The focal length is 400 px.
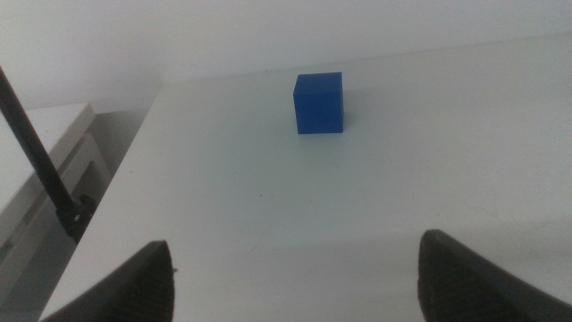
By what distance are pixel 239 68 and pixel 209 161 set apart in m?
0.227

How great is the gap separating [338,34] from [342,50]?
24 millimetres

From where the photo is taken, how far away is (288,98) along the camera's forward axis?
52.3 cm

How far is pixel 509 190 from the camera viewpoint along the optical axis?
0.328 meters

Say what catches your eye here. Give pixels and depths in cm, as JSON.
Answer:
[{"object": "dark rod", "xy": [37, 156], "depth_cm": 41.2}, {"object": "blue cube", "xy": [319, 102], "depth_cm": 40.9}]

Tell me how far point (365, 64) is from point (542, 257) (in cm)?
37.8

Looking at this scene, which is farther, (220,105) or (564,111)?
(220,105)

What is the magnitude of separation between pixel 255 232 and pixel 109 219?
138 mm

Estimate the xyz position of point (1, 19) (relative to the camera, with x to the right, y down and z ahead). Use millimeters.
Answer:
(-396, -198, 562)

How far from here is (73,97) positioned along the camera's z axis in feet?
2.060

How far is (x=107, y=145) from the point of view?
2.214 ft

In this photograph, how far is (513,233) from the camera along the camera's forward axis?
0.956ft

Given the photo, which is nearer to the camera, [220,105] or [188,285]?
[188,285]

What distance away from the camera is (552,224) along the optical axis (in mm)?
292

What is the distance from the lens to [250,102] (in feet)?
1.732

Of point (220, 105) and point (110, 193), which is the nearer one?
point (110, 193)

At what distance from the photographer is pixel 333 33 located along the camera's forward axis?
574mm

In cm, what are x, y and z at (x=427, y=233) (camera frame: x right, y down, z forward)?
(3.9, 2.0, 11.2)
